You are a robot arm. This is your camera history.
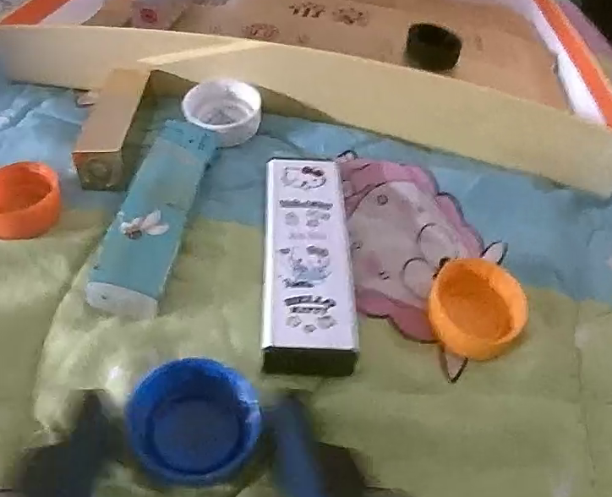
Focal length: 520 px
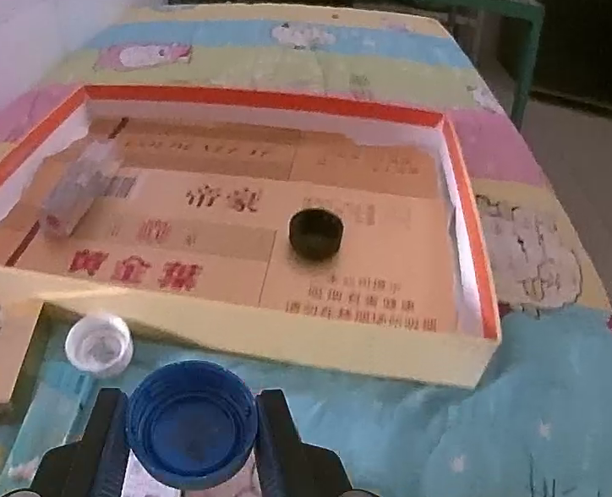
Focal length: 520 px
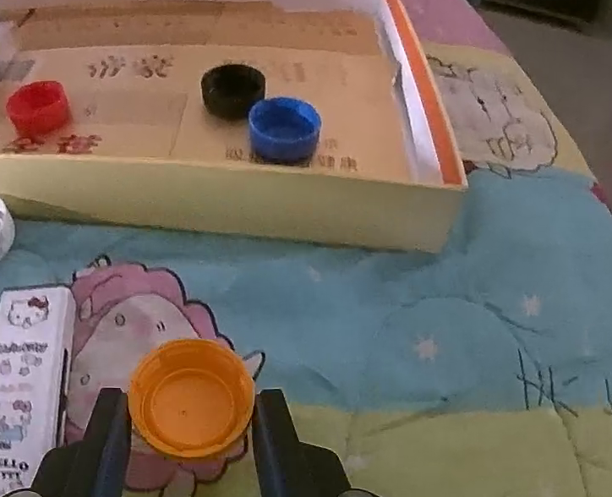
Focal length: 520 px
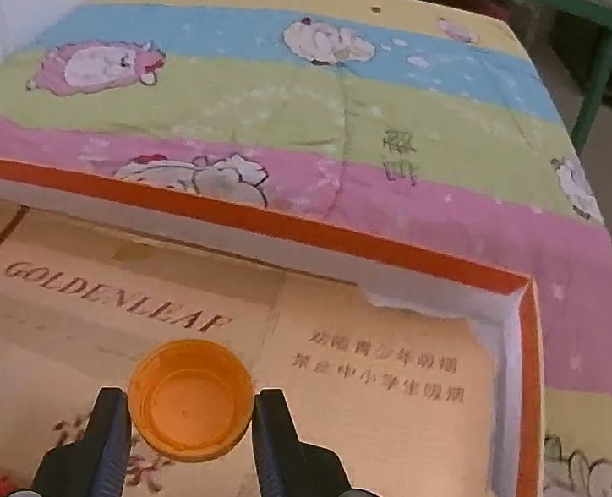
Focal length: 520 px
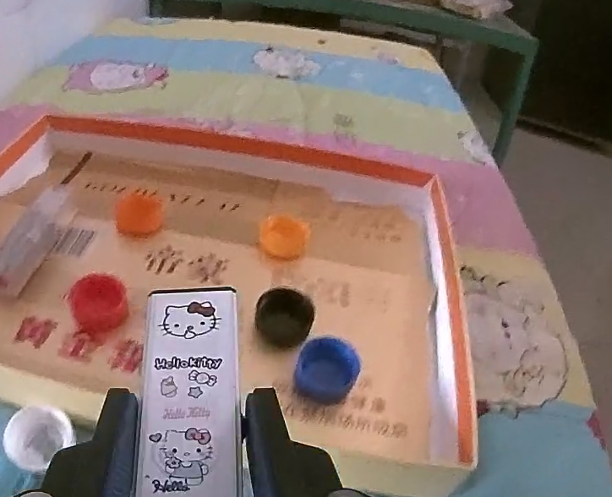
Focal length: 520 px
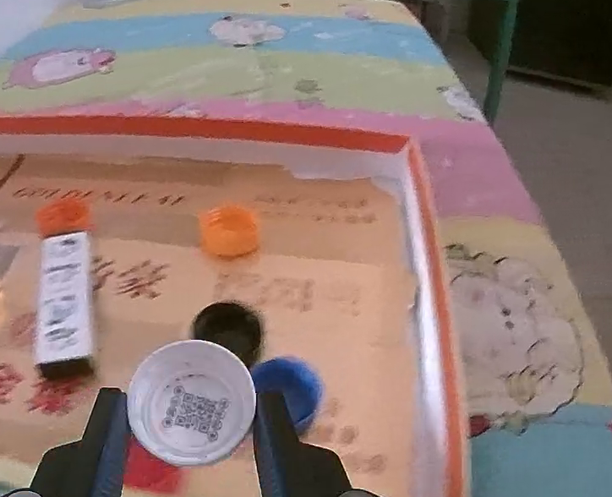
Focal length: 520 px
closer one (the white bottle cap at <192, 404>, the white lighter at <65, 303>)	the white bottle cap
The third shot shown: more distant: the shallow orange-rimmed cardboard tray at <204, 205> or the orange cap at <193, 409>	the shallow orange-rimmed cardboard tray
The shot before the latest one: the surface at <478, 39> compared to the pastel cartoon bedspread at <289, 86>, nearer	the pastel cartoon bedspread at <289, 86>
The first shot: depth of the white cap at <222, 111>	0.202 m
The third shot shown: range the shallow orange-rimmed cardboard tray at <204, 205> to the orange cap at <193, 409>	0.081 m
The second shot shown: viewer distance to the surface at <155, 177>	0.336 m
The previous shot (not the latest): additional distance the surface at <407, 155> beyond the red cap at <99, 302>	0.203 m
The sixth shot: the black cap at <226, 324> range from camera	0.213 m
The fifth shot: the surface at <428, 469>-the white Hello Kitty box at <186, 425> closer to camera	the white Hello Kitty box at <186, 425>
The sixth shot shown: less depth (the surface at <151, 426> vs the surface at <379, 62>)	the surface at <151, 426>
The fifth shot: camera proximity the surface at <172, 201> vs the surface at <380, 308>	the surface at <380, 308>
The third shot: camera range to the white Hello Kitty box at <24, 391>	0.128 m
